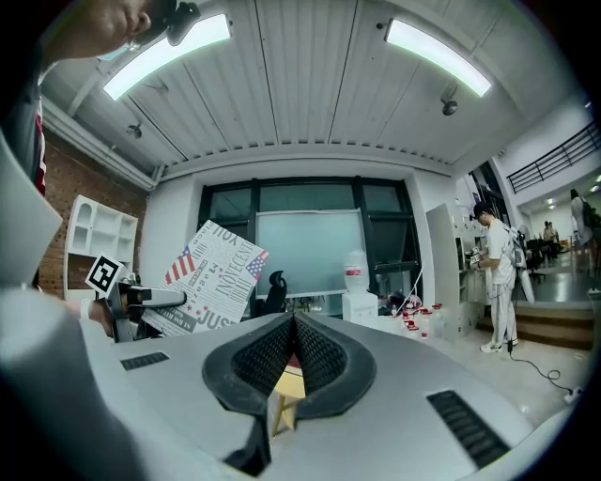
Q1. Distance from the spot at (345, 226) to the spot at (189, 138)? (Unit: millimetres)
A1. roughly 2554 mm

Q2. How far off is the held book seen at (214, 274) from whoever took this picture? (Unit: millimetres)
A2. roughly 263 mm

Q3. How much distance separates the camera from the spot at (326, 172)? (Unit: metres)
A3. roughly 2.027 m

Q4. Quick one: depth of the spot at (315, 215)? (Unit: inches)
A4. roughly 80.7 in

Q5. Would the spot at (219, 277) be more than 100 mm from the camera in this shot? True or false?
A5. true

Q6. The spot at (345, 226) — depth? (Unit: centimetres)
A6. roughly 203.0 cm

